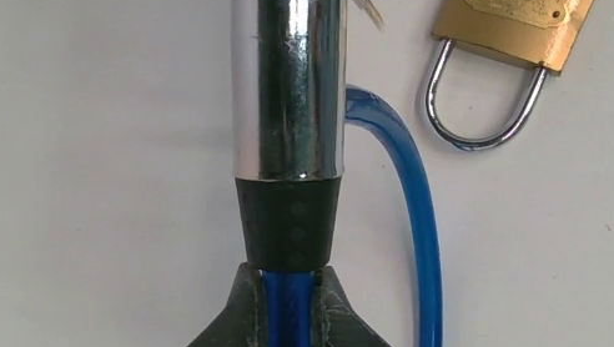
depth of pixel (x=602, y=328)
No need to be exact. roughly 25 centimeters
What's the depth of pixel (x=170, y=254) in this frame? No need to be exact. roughly 34 centimeters
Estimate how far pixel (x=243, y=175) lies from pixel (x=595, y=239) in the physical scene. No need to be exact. roughly 21 centimeters
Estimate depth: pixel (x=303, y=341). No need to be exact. roughly 9 centimeters
